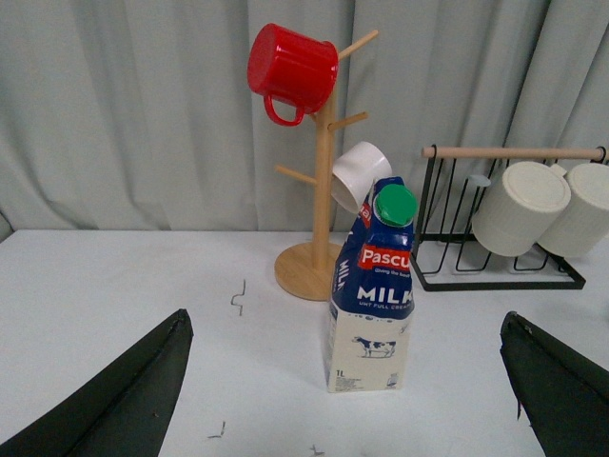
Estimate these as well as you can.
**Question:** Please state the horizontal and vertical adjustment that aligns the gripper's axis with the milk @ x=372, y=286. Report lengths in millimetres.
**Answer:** 44 millimetres to the right; 111 millimetres down.

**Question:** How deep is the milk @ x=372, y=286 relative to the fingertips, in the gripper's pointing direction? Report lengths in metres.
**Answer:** 0.155 metres.

